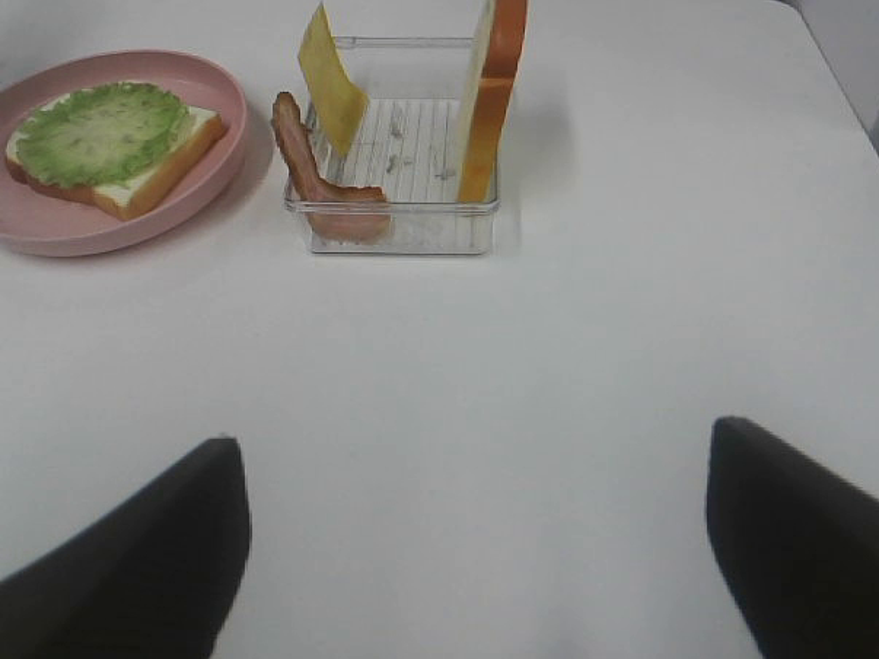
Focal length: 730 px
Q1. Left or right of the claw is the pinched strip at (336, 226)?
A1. left

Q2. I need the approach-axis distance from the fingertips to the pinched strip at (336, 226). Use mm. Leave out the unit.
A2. 346

